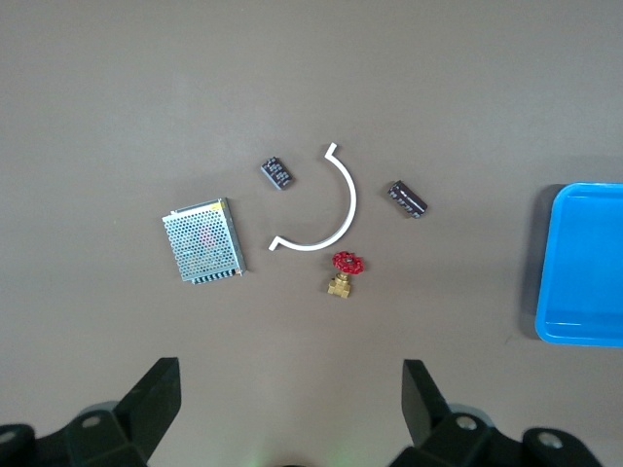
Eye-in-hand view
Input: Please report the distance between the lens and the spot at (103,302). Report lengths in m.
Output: Estimated at 0.67 metres.
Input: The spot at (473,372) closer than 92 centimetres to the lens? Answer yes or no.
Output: yes
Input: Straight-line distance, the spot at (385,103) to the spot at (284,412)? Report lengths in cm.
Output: 57 centimetres
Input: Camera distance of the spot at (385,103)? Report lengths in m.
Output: 0.59 metres.
